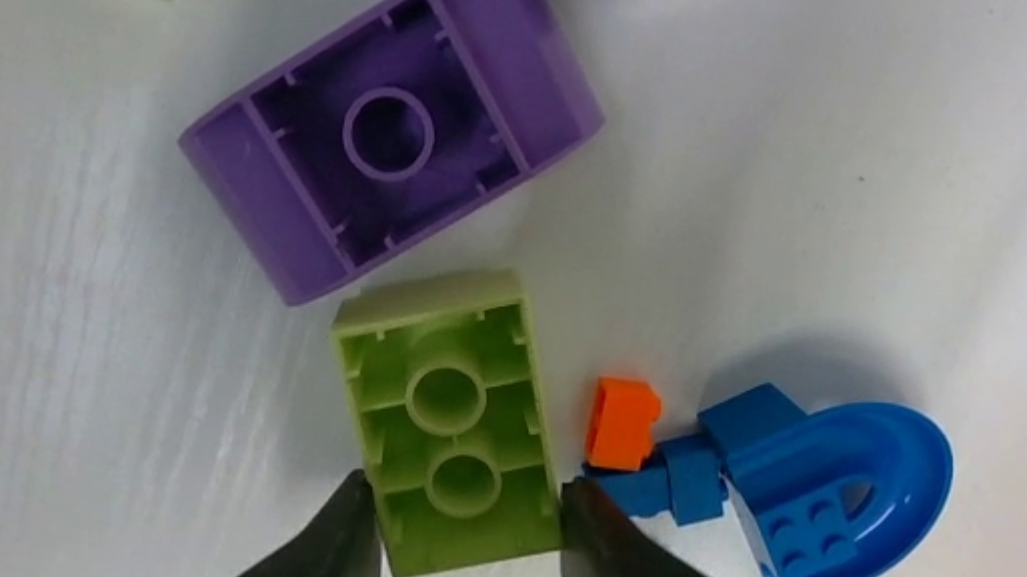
**the purple brick at pixel 447,95 how wide
I need it in centimetres. No need to be exact.**
Looks like 3 centimeters.

**Estimate how far from the lens the purple brick at pixel 447,95 is. I need it in centimetres. No need to be exact.**
About 11 centimeters from the camera.

